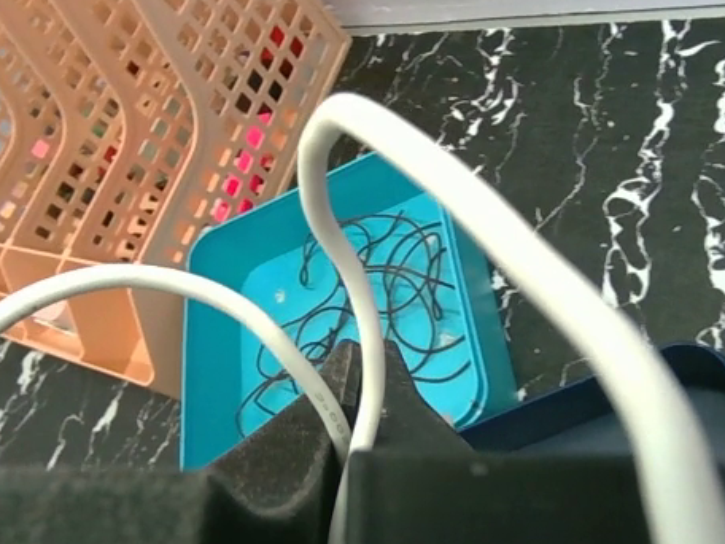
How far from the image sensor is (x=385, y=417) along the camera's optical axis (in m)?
0.097

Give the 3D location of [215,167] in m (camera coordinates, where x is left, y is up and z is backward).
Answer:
(0.101, 0.072, -0.484)

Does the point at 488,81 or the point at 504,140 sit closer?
the point at 504,140

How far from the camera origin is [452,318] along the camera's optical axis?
40.5 cm

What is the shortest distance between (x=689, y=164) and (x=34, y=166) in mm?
544

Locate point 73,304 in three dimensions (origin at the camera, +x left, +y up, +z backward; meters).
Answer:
(0.202, -0.023, -0.494)

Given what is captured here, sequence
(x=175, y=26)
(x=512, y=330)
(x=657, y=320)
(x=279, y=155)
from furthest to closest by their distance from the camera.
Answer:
(x=279, y=155) > (x=175, y=26) > (x=512, y=330) > (x=657, y=320)

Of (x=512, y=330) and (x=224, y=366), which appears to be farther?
(x=224, y=366)

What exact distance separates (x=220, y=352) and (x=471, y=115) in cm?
23.4

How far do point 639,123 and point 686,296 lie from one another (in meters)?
0.117

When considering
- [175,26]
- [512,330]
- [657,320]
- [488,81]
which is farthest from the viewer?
[488,81]

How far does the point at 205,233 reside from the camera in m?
0.469

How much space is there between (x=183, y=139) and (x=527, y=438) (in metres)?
0.367

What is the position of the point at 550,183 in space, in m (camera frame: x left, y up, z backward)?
(-0.116, 0.054, -0.417)

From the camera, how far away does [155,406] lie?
509mm

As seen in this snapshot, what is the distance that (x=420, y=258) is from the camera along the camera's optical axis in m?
0.436

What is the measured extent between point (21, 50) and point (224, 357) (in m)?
0.285

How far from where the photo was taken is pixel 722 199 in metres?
0.357

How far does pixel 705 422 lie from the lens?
1.024ft

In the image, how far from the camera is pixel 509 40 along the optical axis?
1.598 feet

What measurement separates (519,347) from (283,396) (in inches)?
6.09

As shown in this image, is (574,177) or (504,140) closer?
(574,177)

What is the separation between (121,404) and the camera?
1.727 feet
